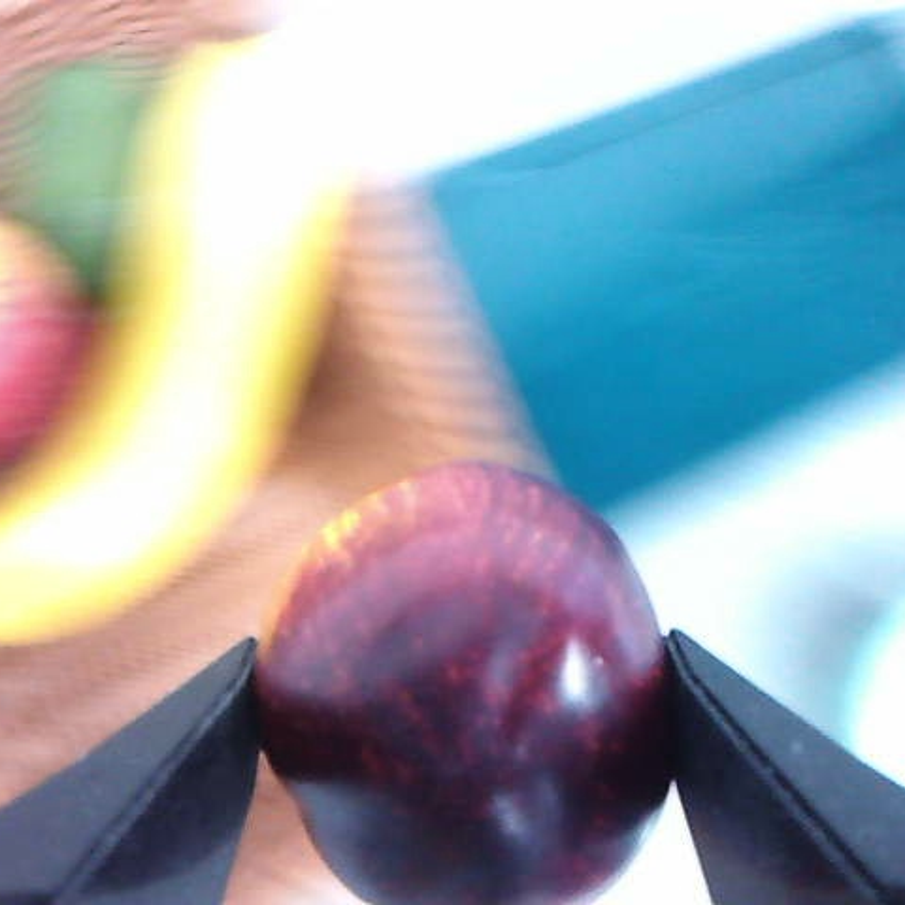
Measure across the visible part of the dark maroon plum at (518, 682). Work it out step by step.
Physical size ≈ 5.0 cm
Endpoints: (259, 688), (666, 680)
Apparent size = √((666 − 259)² + (688 − 680)²) = 407 px
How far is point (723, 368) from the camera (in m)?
0.332
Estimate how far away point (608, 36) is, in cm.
35.4
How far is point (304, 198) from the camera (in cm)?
24.9
